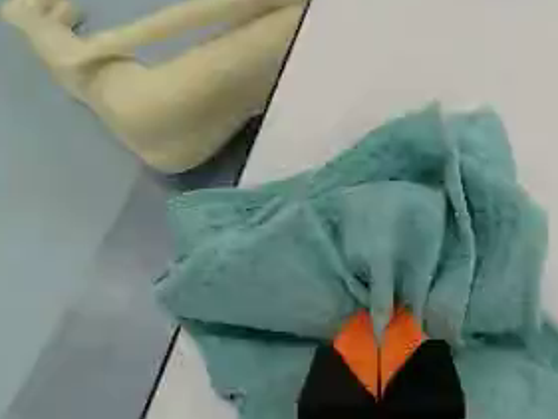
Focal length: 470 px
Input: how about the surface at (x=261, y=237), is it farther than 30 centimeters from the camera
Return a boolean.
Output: false
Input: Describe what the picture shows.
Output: A gripper with orange tips pinches a crumpled teal cloth on a white surface, with a pale yellow object beyond the surface's edge at the upper left.
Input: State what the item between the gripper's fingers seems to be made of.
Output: It seems to be made of soft fabric.
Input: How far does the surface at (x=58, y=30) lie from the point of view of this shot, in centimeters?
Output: about 121.1 centimeters
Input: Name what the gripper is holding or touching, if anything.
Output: a teal cloth
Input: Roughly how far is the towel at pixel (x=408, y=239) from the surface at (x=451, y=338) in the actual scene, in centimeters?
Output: about 3.8 centimeters
